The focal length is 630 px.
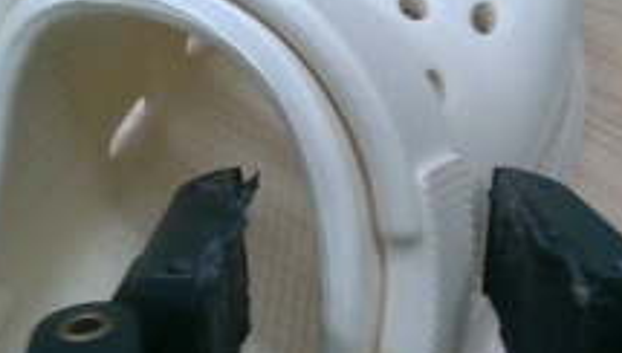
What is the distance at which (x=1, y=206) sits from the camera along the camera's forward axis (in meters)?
0.109

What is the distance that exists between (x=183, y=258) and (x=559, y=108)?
3.56 inches

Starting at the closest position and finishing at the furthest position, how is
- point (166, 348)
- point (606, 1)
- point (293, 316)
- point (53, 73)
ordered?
point (166, 348) < point (53, 73) < point (293, 316) < point (606, 1)

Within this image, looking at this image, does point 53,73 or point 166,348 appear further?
point 53,73

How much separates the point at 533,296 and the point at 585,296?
0.041 ft

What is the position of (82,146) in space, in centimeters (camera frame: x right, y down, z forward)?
(-4.2, -0.5, 11.5)

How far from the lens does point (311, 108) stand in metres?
0.080

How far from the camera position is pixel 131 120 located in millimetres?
132

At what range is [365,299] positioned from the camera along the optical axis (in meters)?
0.081

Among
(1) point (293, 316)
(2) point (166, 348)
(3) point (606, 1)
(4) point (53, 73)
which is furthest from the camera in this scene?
(3) point (606, 1)

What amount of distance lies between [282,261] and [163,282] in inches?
3.72

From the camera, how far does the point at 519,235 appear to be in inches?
3.35

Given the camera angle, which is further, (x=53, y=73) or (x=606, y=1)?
(x=606, y=1)

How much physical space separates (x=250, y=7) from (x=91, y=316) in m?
0.043

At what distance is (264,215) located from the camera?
0.553 ft

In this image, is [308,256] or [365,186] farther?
[308,256]

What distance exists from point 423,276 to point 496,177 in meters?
0.024

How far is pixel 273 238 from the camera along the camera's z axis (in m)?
0.167

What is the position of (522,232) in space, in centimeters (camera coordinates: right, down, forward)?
(2.8, 0.8, 8.3)

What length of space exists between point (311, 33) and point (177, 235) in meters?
0.031

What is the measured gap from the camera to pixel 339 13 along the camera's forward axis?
0.085 meters

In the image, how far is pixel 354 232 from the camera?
81 mm

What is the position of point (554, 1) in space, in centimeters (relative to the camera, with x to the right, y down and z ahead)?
(4.4, -3.2, 11.3)
